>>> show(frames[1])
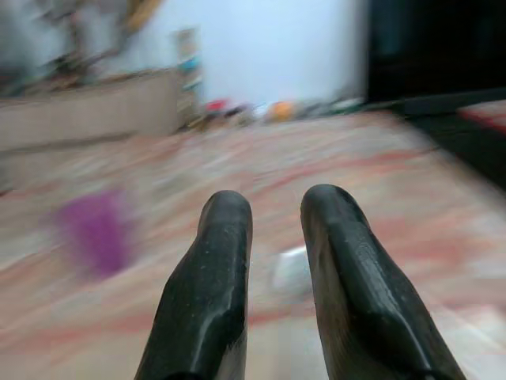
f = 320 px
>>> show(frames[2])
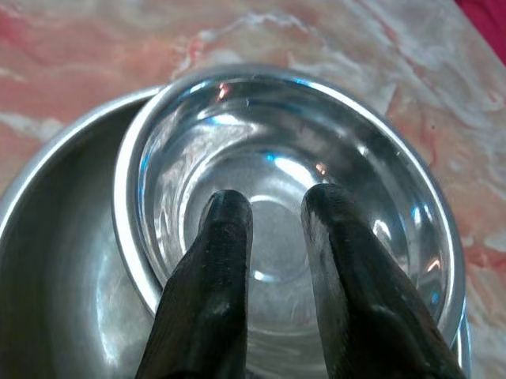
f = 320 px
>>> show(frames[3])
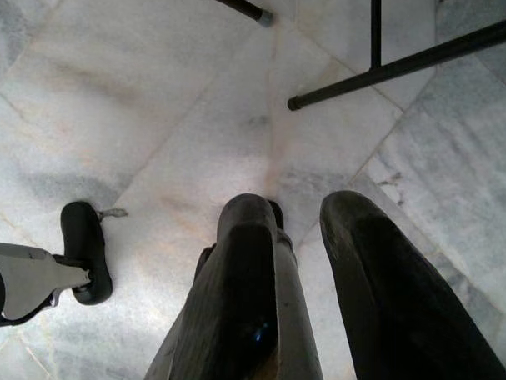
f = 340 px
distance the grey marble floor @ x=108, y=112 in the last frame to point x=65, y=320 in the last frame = 40.7 centimeters
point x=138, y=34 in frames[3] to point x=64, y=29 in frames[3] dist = 14.3 centimeters
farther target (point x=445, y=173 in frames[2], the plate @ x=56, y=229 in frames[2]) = Point x=445, y=173 in frames[2]
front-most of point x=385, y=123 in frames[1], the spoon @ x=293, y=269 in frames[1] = The spoon @ x=293, y=269 in frames[1]
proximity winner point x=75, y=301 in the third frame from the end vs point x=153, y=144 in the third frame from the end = Point x=75, y=301 in the third frame from the end
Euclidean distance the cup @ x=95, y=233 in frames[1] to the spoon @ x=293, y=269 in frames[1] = 21.3 centimeters
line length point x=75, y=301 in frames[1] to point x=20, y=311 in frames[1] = 5.6 centimeters
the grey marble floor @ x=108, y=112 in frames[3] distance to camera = 63.0 centimeters
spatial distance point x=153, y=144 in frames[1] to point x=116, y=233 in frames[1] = 62.2 centimeters
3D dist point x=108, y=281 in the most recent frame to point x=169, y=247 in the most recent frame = 12.8 centimeters
